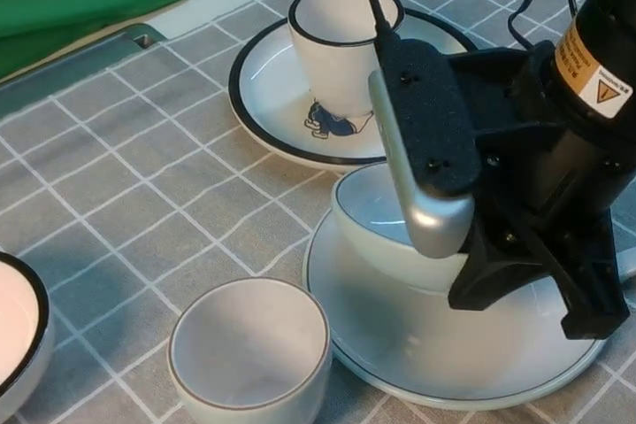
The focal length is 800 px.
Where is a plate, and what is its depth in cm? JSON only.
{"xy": [457, 360], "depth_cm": 43.7}
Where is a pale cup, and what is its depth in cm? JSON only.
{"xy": [249, 343], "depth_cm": 41.0}
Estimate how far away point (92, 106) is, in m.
0.587
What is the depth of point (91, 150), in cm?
55.7
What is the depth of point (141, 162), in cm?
54.8
